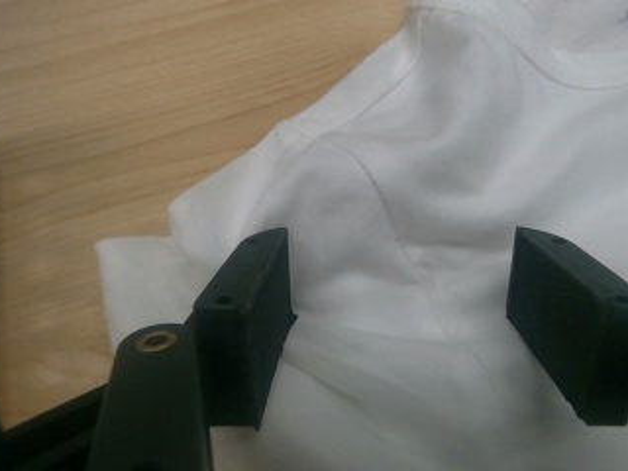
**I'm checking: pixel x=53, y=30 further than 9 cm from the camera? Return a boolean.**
True

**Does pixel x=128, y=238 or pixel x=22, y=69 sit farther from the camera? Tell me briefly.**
Looking at pixel x=128, y=238 and pixel x=22, y=69, the one further back is pixel x=22, y=69.

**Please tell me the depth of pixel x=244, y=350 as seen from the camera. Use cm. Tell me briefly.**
Pixel x=244, y=350 appears at a camera distance of 6.6 cm.

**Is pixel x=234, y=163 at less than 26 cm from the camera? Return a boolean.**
True

